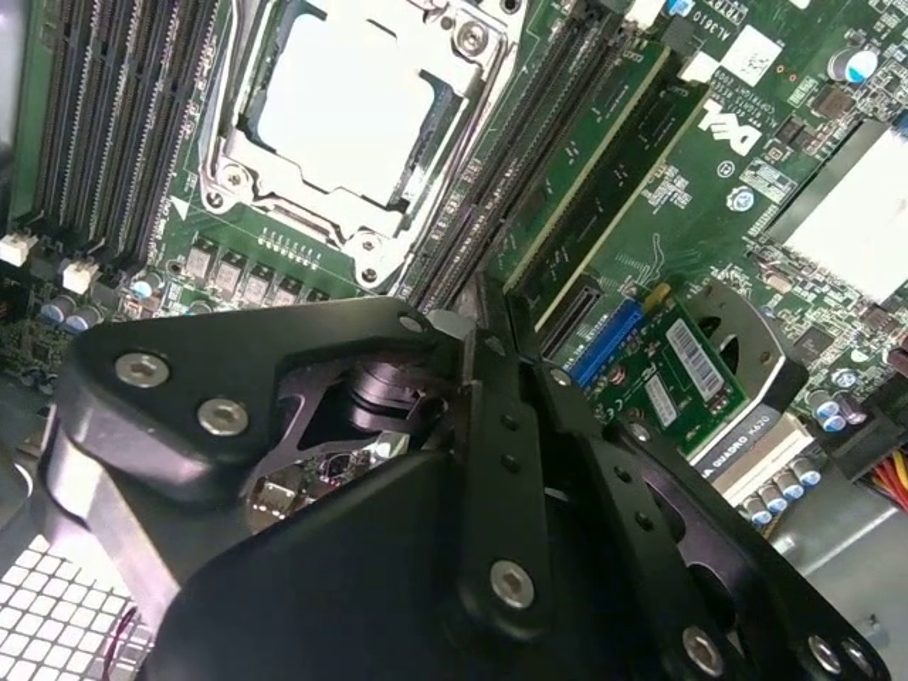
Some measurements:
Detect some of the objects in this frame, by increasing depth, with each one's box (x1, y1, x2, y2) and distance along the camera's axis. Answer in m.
cylindrical capacitor: [827, 48, 878, 84], 0.151 m
black memory slot: [35, 1, 89, 226], 0.157 m
green motherboard: [0, 0, 908, 451], 0.157 m
black memory slot: [67, 0, 132, 237], 0.161 m
black memory slot: [121, 0, 217, 265], 0.161 m
black memory slot: [99, 3, 172, 258], 0.167 m
cylindrical capacitor: [131, 272, 163, 299], 0.193 m
blue expansion slot: [569, 299, 644, 387], 0.194 m
cylindrical capacitor: [40, 295, 75, 323], 0.200 m
cylindrical capacitor: [64, 306, 102, 333], 0.203 m
cylindrical capacitor: [887, 349, 908, 377], 0.203 m
cylindrical capacitor: [186, 301, 213, 315], 0.204 m
cylindrical capacitor: [834, 392, 868, 426], 0.208 m
cylindrical capacitor: [806, 390, 840, 420], 0.210 m
cylindrical capacitor: [817, 414, 847, 433], 0.214 m
cylindrical capacitor: [790, 458, 821, 488], 0.228 m
cylindrical capacitor: [775, 471, 804, 501], 0.232 m
cylindrical capacitor: [758, 484, 789, 515], 0.238 m
cylindrical capacitor: [742, 497, 772, 526], 0.242 m

